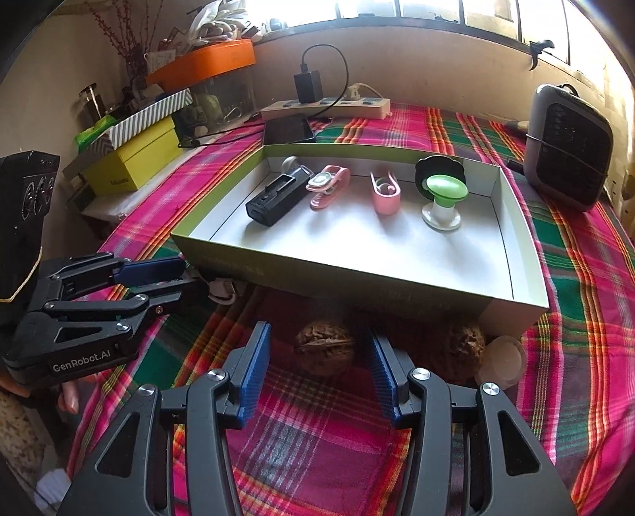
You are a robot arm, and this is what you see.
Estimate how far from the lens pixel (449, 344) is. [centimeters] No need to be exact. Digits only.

9

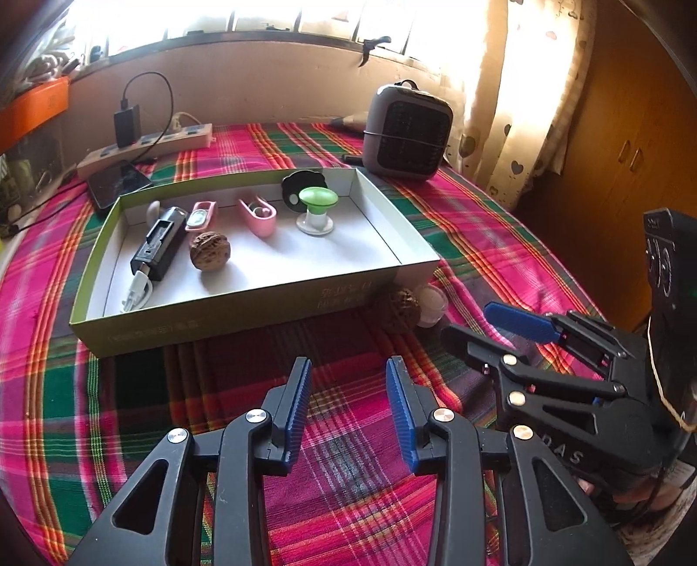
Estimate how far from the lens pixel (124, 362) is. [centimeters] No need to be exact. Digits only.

12

